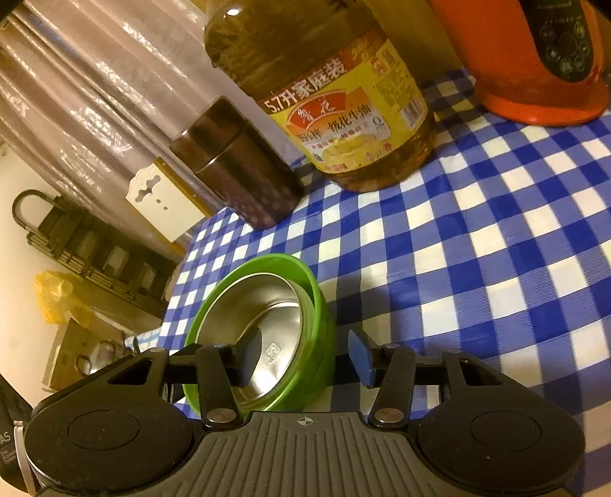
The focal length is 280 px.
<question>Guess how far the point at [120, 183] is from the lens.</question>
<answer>149 centimeters.</answer>
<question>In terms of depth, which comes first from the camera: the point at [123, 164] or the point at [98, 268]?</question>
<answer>The point at [123, 164].</answer>
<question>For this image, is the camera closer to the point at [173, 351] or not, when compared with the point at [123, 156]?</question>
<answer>Yes.</answer>
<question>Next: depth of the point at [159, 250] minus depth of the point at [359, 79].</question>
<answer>184 centimeters.</answer>
